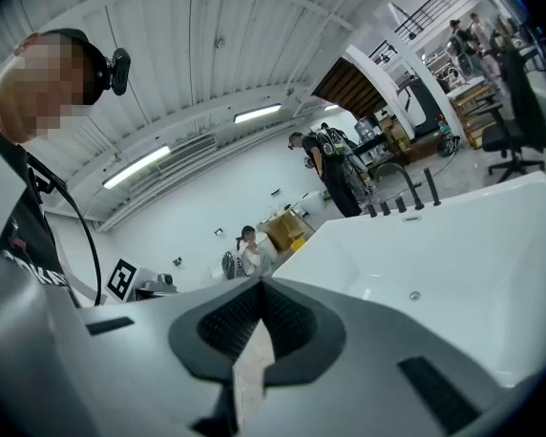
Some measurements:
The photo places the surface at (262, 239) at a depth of two hundred sixty-seven centimetres.
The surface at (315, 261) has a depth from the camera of one hundred ten centimetres.
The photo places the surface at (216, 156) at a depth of two hundred seventy-nine centimetres.
